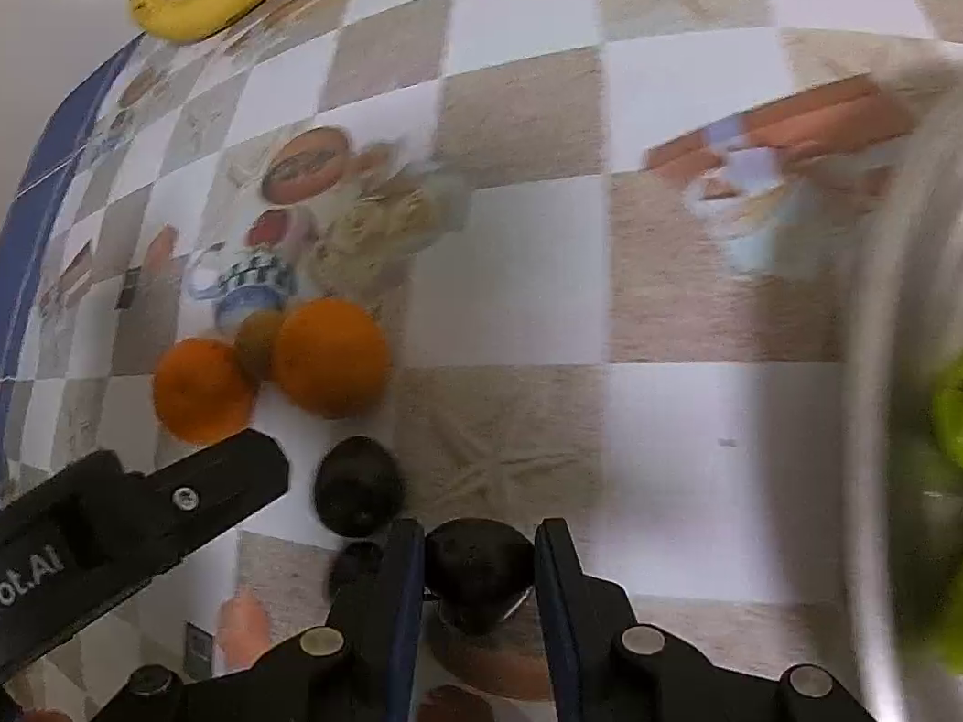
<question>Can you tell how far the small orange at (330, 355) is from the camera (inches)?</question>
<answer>6.1 inches</answer>
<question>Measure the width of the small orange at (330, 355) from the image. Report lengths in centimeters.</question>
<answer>3.6 centimeters</answer>
